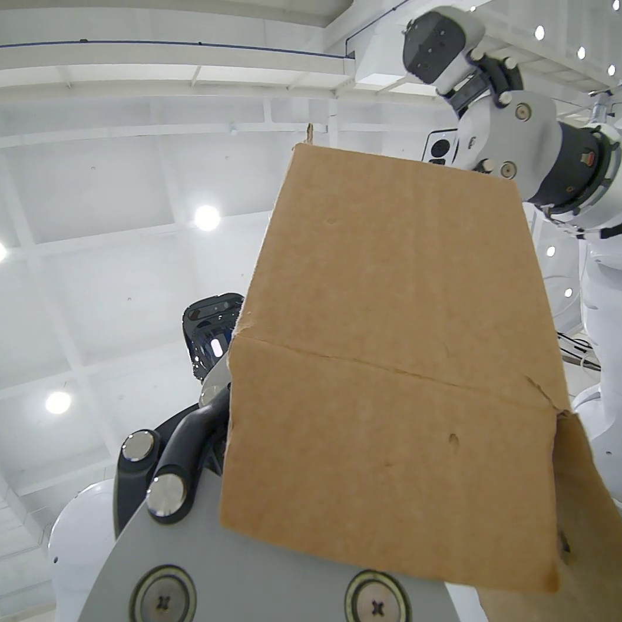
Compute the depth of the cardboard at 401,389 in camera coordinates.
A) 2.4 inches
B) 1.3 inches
A) 2.4 inches

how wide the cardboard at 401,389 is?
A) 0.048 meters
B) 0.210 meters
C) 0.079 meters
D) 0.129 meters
C) 0.079 meters

